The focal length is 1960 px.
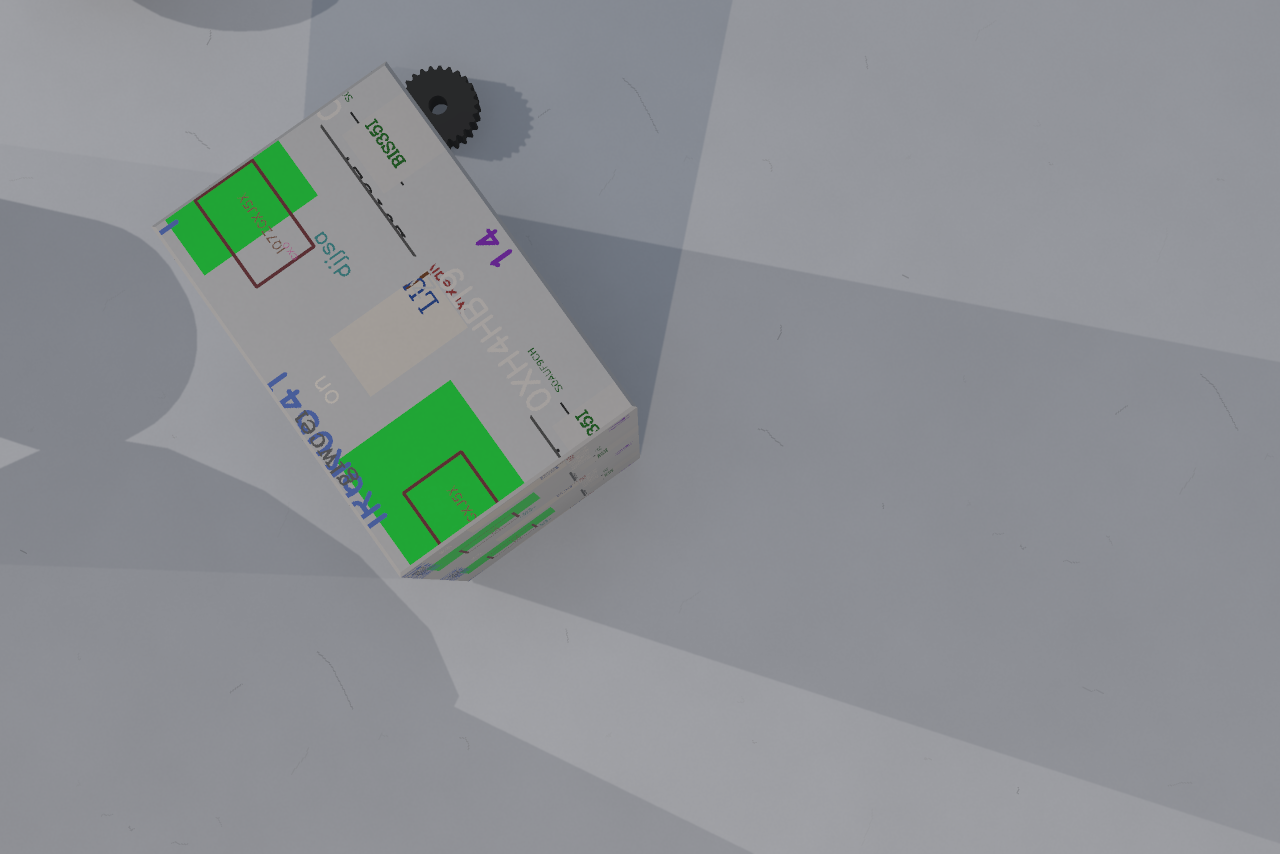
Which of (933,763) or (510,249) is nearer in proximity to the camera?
(510,249)

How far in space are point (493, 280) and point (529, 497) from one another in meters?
0.054

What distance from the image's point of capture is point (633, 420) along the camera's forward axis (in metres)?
0.434

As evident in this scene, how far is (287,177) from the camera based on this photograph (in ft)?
1.356

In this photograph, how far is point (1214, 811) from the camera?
21.99 inches

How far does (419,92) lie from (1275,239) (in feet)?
0.830

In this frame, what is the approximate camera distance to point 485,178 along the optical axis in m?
0.575

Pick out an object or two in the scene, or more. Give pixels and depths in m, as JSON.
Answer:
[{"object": "gear", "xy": [450, 95], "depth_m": 0.566}]

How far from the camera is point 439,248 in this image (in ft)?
1.352

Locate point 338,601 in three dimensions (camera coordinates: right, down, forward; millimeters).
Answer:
(-87, 50, 564)

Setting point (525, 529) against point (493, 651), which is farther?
point (493, 651)

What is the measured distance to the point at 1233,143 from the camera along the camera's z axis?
57.5 cm

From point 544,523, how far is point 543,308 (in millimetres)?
150

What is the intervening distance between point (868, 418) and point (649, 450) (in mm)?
64

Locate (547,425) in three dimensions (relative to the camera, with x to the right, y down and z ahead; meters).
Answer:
(-0.019, 0.000, 0.409)

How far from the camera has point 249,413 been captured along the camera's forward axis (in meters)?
0.569

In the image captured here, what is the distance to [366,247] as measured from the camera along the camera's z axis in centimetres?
41.2
